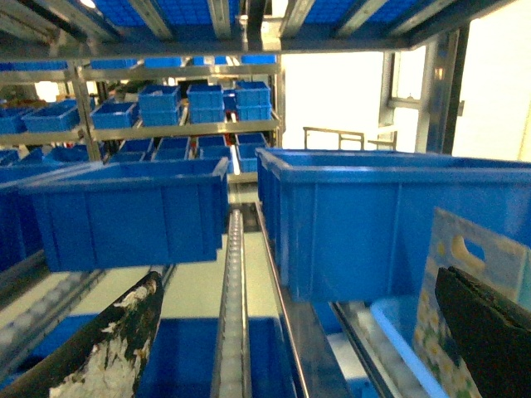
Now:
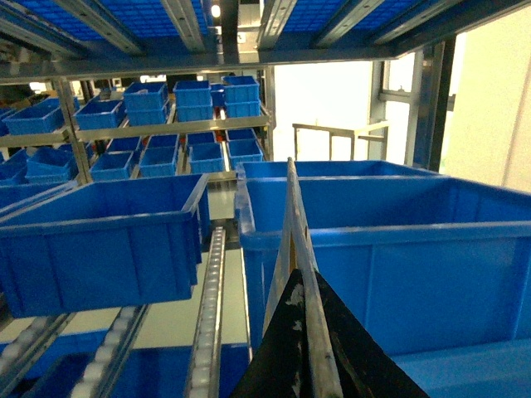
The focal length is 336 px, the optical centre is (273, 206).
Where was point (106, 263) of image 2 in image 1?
[140, 221]
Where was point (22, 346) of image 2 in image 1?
[61, 293]
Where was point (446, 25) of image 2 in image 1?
[461, 13]
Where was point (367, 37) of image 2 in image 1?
[385, 28]
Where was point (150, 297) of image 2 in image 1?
[178, 257]
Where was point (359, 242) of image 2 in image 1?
[389, 179]
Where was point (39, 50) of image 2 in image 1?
[76, 34]
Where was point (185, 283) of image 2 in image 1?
[211, 244]
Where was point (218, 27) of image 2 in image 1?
[244, 17]
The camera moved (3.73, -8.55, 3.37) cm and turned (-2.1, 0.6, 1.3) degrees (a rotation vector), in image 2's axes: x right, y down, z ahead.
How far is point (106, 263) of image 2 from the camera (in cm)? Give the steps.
Same point in image 1: (140, 221)
Lens distortion: small
Corrected for the turn = (140, 221) rotated by (2.1, -0.6, -1.3) degrees = (136, 212)
Parallax in y = 212 - 263 = -51 px
Pixels from centre = 212 - 206 = 6 px
Depth = (focal length × move down - pixels from centre × move ahead) / parallax = (336 × (-8.55) - 6 × 3.37) / (-51) = (-2872.8 - 20.22) / (-51) = -2893.02 / (-51) = 56.7 cm
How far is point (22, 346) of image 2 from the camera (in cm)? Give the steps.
Same point in image 1: (61, 293)
Lens distortion: small
Corrected for the turn = (61, 293) rotated by (2.1, -0.6, -1.3) degrees = (60, 285)
Parallax in y = 285 - 346 = -61 px
Pixels from centre = 285 - 206 = 79 px
Depth = (focal length × move down - pixels from centre × move ahead) / parallax = (336 × (-8.55) - 79 × 3.37) / (-61) = (-2872.8 - 266.23) / (-61) = -3139.03 / (-61) = 51.5 cm
